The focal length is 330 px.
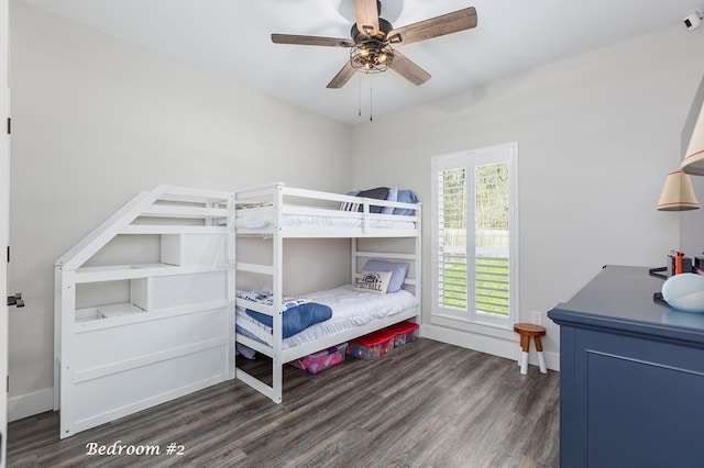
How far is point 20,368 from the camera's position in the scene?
2062 mm

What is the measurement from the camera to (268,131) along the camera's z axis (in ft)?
11.1

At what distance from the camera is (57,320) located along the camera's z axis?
2131 millimetres

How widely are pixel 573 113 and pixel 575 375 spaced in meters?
2.62

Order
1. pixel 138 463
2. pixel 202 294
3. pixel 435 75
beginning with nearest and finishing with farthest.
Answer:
1. pixel 138 463
2. pixel 202 294
3. pixel 435 75

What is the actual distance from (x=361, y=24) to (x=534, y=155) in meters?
1.93

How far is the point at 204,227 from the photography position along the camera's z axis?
2443 mm

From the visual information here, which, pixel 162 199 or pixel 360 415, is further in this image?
pixel 162 199

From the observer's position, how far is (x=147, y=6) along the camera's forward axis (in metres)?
2.09

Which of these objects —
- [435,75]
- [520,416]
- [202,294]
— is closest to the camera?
[520,416]

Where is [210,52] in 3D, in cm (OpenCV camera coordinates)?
(-111, -143, 260)

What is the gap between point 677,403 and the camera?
713 millimetres

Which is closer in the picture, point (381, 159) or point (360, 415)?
point (360, 415)

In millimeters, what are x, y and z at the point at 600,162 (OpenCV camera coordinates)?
(1940, -563, 2588)

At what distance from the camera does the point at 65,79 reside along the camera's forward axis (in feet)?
7.25

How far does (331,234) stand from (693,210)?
2.26 m

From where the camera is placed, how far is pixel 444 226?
3465mm

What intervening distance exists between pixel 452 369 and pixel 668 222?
1.90 meters

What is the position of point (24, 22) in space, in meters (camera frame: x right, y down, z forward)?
(-2.05, -1.32, 2.07)

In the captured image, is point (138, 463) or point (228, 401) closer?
point (138, 463)

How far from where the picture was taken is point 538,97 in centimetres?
286

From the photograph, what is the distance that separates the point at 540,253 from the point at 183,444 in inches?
116

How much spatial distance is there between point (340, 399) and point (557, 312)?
1.83 metres
